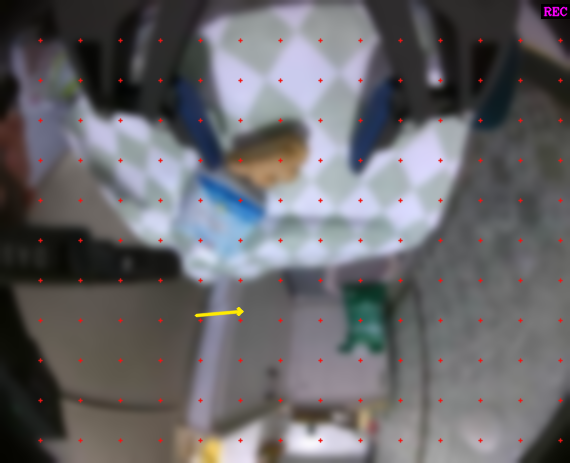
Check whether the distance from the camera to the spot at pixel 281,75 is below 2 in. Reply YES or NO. NO
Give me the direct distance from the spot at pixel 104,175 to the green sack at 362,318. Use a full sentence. The real-world distance between the spot at pixel 104,175 and the green sack at 362,318 is approximately 49 in.
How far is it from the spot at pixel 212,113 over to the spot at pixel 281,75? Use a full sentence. The direct distance between the spot at pixel 212,113 and the spot at pixel 281,75 works out to 2 in.
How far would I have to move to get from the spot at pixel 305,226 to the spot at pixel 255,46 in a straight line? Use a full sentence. The distance from the spot at pixel 305,226 to the spot at pixel 255,46 is 5 in.
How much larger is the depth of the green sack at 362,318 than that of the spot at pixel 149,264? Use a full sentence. The range offset of the green sack at 362,318 beyond the spot at pixel 149,264 is 40 in.
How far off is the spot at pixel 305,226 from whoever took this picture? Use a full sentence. Along the camera's viewing axis, the spot at pixel 305,226 is 7 in out.
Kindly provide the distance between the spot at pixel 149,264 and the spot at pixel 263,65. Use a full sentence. The real-world distance between the spot at pixel 149,264 and the spot at pixel 263,65 is approximately 4 in.
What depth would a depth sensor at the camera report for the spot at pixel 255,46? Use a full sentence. From where the picture was taken, the spot at pixel 255,46 is about 3 in away.
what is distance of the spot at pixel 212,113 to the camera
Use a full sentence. The spot at pixel 212,113 sits 4 in from the camera.
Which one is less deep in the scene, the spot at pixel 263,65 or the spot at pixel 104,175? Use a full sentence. Looking at the spot at pixel 263,65 and the spot at pixel 104,175, the camera sits closer to the spot at pixel 263,65.
